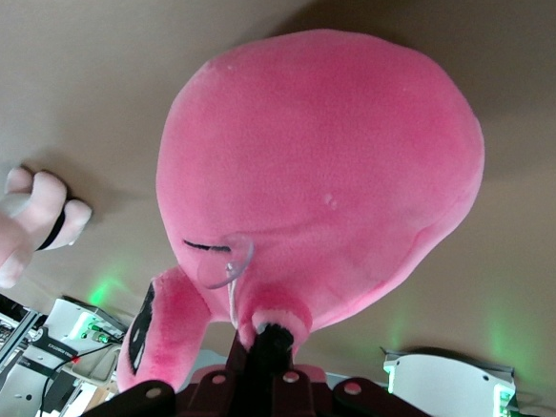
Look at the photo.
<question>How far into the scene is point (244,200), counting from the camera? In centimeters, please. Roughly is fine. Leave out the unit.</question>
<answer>16</answer>
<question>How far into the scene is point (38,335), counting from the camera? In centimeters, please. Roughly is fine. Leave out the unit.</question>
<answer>104</answer>
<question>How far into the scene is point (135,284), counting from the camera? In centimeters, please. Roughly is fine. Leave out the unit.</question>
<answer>79</answer>
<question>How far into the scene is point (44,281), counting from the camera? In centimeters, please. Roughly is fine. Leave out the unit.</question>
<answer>109</answer>
